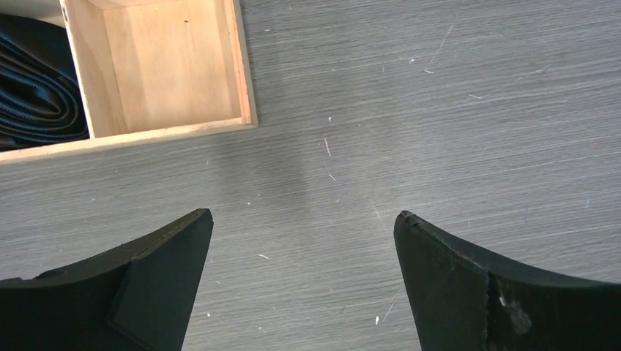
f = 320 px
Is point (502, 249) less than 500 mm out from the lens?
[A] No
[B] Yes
B
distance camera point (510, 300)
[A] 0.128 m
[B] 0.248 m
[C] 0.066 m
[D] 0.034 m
C
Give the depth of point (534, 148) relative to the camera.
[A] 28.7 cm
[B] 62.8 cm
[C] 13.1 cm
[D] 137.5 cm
A
